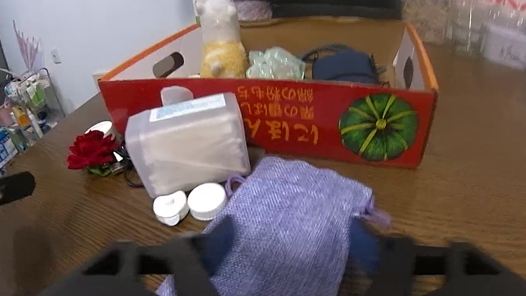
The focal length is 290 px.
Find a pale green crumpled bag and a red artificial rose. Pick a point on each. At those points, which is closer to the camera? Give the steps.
Pale green crumpled bag: at (275, 63), depth ≈ 29.3 cm
Red artificial rose: at (92, 150), depth ≈ 23.5 cm
Compare the depths: 23.5 < 29.3
Answer: red artificial rose
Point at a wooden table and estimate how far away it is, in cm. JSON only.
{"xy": [486, 202], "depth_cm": 18.8}
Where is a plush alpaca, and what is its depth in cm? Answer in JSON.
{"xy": [220, 43], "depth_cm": 33.7}
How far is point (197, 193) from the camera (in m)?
0.20
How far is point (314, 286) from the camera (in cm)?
13.1
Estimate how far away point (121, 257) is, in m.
0.07
